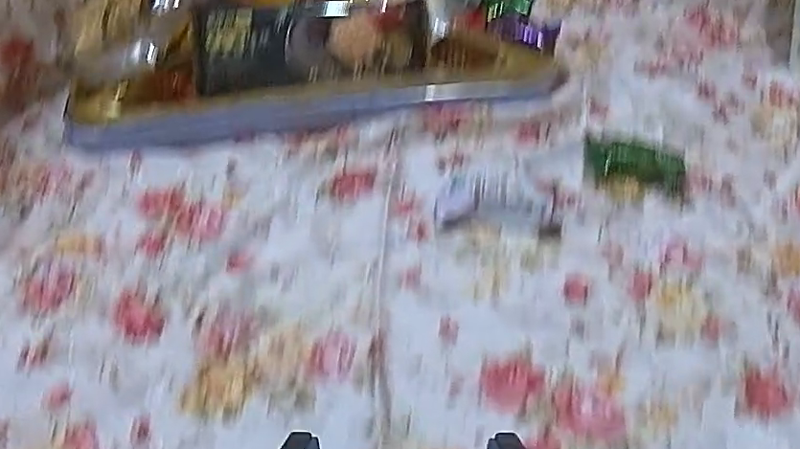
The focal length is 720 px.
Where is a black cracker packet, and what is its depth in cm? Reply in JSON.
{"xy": [250, 50], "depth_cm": 38.7}
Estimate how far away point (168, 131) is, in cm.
39.1
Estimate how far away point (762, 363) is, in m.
0.287
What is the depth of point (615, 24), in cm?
52.7
